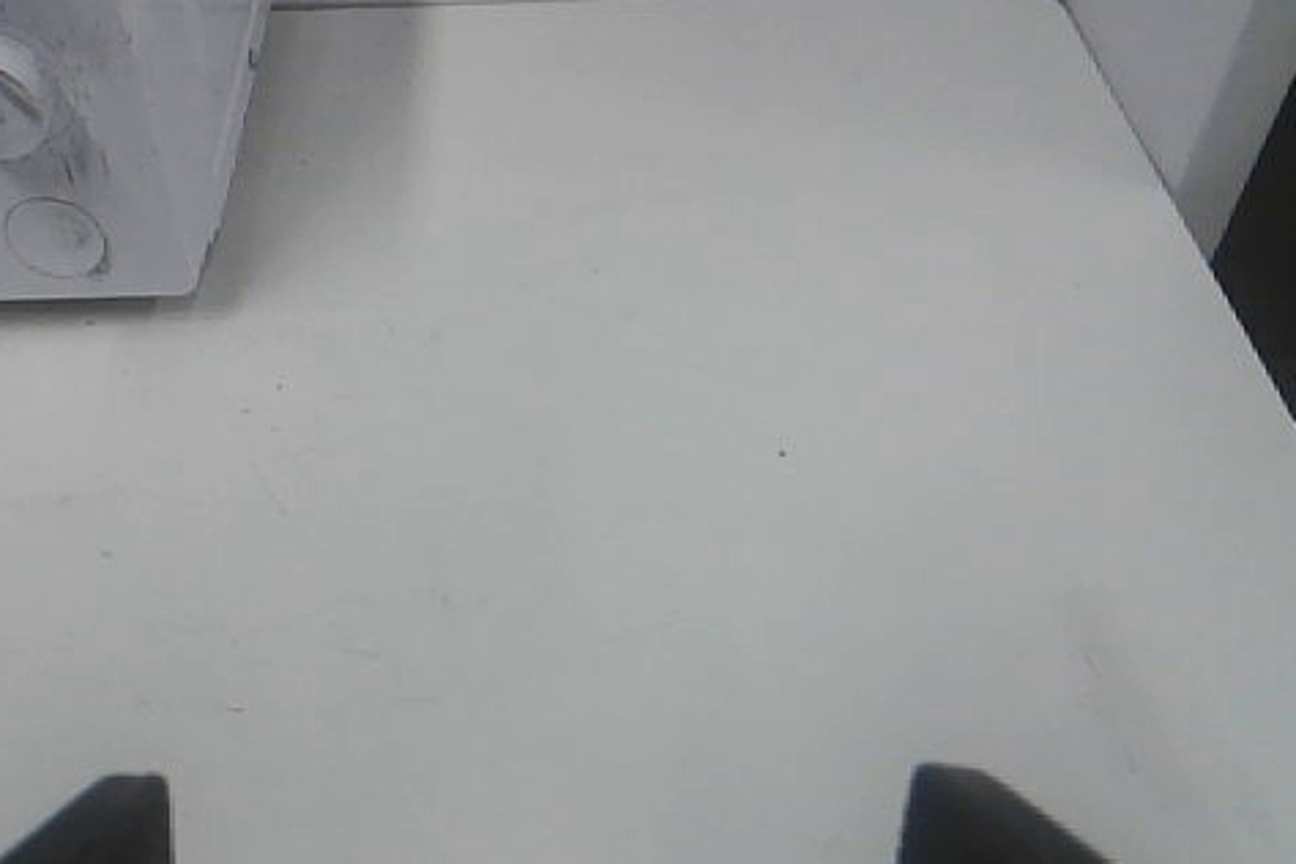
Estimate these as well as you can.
The real-world width of the round button @ [56, 236] is close to 35 millimeters.
The range from the camera to the round button @ [56, 236] is 501 millimeters.
